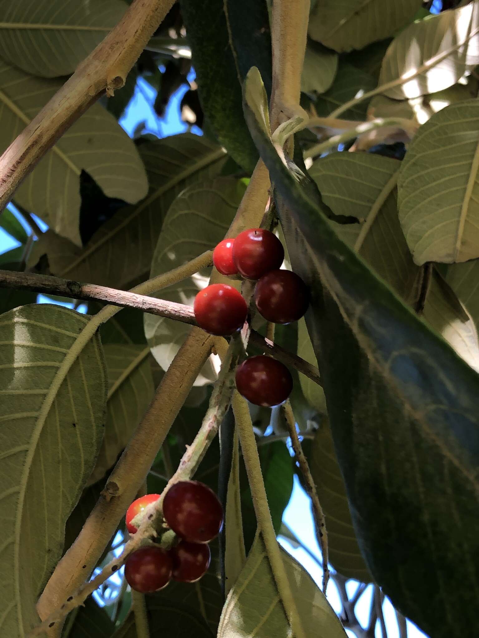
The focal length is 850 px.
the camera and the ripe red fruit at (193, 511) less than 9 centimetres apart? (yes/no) no
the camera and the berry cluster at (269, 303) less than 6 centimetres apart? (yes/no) no
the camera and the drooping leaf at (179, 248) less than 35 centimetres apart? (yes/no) yes
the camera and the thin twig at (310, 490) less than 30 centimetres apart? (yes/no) yes
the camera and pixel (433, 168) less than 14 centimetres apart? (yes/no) no
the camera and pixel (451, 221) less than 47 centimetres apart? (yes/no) yes
